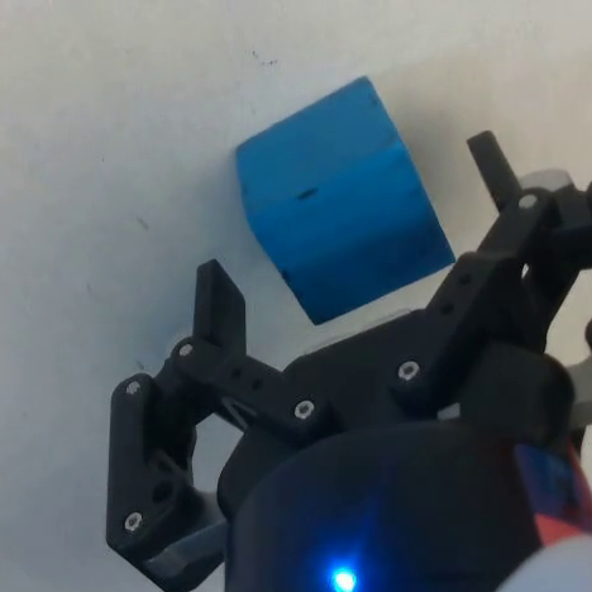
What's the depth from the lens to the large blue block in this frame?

22.1 centimetres

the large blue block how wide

4.9 centimetres

